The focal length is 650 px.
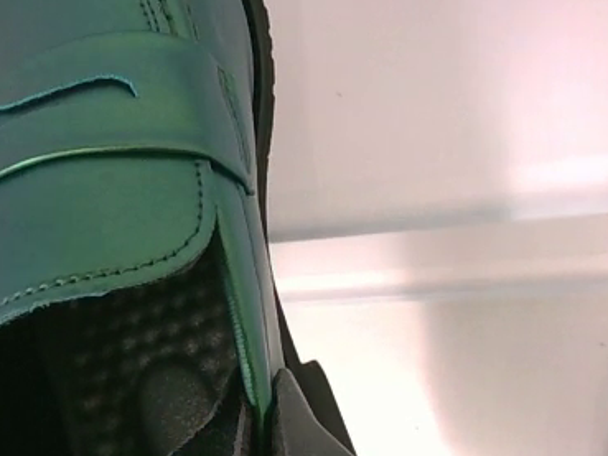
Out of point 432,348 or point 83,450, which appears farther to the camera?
point 432,348

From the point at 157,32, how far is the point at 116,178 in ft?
0.11

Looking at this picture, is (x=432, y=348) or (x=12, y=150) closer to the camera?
(x=12, y=150)

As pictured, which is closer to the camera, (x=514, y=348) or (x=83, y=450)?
(x=83, y=450)

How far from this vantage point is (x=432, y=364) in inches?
14.24

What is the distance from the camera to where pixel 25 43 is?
132 millimetres

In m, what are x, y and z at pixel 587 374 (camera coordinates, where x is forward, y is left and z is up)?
(0.329, -0.145, -0.075)

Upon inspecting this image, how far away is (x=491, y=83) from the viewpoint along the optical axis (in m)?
0.22

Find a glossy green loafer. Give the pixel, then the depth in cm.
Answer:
(76, 142), 12.1 cm

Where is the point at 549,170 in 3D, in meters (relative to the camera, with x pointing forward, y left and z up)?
(0.212, -0.078, 0.018)

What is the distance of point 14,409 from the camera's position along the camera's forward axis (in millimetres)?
154

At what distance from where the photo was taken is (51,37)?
132mm

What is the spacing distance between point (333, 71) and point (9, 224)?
0.525 feet

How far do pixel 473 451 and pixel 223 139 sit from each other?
0.905ft

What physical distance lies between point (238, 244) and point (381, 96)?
0.439 ft

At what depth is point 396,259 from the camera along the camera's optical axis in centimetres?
37.6

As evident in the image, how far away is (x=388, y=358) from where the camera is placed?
0.37 metres

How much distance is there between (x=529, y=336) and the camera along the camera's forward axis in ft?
1.13
